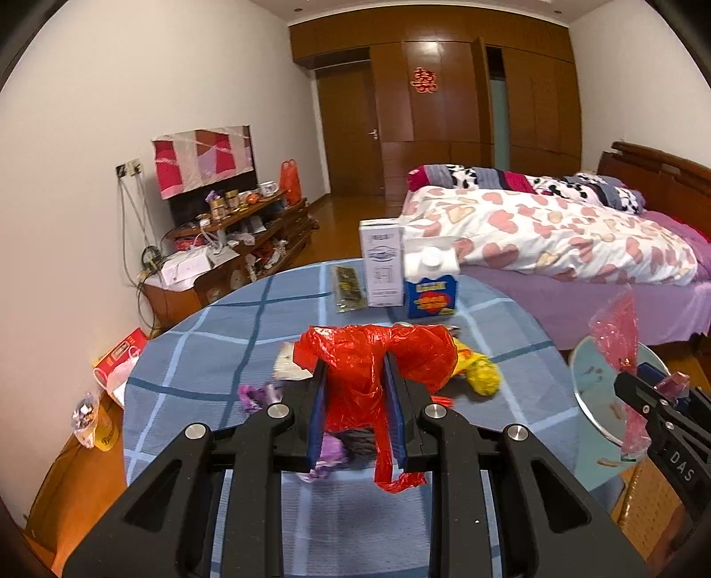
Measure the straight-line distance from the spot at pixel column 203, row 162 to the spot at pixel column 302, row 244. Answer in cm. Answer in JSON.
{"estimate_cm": 110.5}
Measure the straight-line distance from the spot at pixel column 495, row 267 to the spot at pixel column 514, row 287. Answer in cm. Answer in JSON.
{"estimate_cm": 9.6}
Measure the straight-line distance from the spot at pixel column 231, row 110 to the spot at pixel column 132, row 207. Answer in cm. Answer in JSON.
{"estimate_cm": 125.2}
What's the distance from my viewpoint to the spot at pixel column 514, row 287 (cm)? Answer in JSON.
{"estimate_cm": 76.2}
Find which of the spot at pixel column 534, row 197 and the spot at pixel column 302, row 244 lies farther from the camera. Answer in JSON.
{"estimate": "spot at pixel column 302, row 244"}
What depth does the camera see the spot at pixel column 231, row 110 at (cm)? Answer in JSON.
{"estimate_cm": 173.3}
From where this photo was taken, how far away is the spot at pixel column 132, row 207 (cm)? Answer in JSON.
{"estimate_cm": 106.6}
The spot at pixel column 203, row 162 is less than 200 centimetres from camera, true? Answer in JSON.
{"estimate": true}
